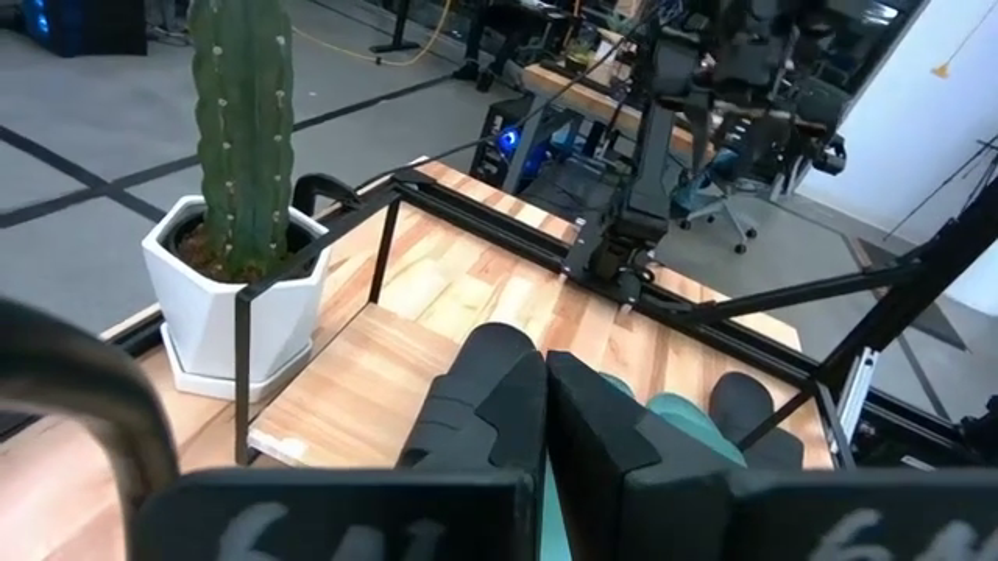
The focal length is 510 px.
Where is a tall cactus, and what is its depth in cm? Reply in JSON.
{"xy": [240, 28], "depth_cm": 31.9}
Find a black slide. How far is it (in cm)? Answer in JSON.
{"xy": [743, 405], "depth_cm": 63.2}
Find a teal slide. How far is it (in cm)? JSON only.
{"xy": [674, 402], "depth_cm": 51.9}
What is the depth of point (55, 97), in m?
2.449
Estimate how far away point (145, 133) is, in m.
2.459
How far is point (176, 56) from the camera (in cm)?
329.0
